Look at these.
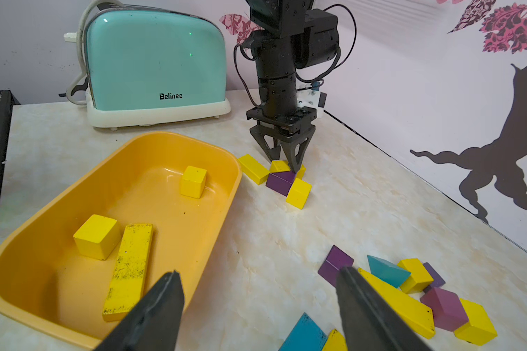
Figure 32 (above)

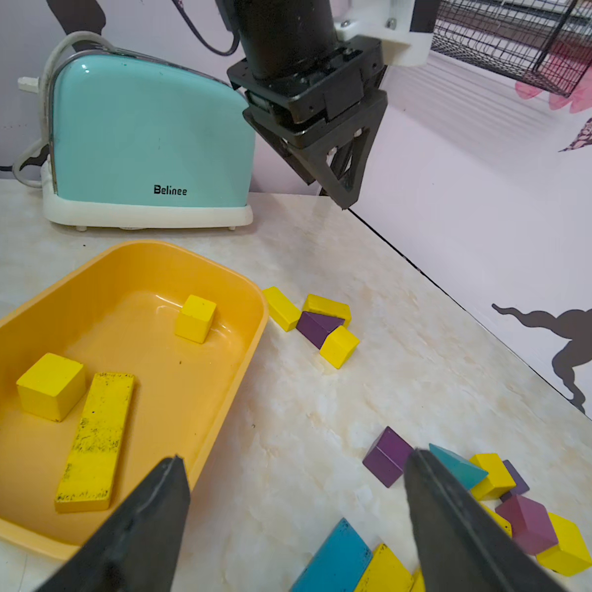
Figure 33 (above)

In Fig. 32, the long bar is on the right.
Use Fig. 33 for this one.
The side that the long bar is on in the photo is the left.
